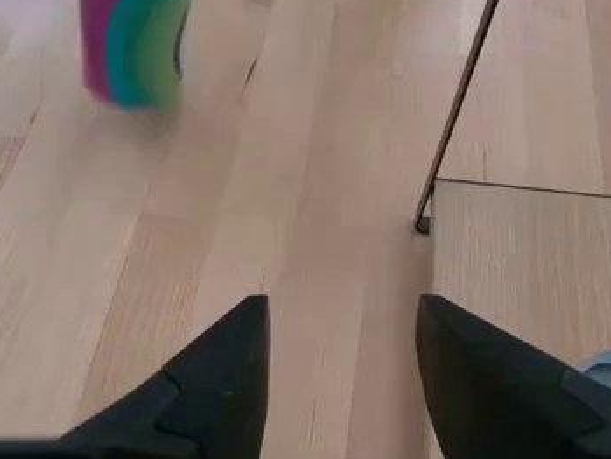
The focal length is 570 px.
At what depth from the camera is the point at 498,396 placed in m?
0.073

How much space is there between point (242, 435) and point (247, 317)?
0.021 metres

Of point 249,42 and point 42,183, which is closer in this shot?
point 42,183

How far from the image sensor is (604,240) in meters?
0.275

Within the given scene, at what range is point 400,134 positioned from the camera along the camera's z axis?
1.206 feet

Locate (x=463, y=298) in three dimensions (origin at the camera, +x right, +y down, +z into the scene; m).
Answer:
(0.071, 0.031, 0.257)

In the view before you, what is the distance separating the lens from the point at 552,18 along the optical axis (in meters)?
0.421

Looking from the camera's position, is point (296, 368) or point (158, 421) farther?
point (296, 368)

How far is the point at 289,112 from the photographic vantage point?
14.85 inches

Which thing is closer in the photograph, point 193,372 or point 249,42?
point 193,372

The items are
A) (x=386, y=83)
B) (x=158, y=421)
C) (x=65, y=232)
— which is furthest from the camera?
(x=386, y=83)

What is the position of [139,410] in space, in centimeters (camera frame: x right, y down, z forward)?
(-1.8, 2.0, 6.2)

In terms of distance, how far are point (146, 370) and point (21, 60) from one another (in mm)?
259

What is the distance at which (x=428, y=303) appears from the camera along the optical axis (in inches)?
4.05

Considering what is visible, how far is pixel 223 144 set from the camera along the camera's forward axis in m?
0.363

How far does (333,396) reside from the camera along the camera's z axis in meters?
0.275

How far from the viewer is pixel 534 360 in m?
0.078

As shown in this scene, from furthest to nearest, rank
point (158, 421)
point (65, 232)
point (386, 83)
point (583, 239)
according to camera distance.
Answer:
1. point (386, 83)
2. point (65, 232)
3. point (583, 239)
4. point (158, 421)

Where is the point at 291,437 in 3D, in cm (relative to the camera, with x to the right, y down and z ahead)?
(-0.7, 9.7, 26.5)

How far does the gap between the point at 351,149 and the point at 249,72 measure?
0.096 meters

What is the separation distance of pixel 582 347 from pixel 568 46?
0.827 feet

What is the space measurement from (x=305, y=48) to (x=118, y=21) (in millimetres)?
141

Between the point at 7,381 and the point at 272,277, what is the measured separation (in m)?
0.142
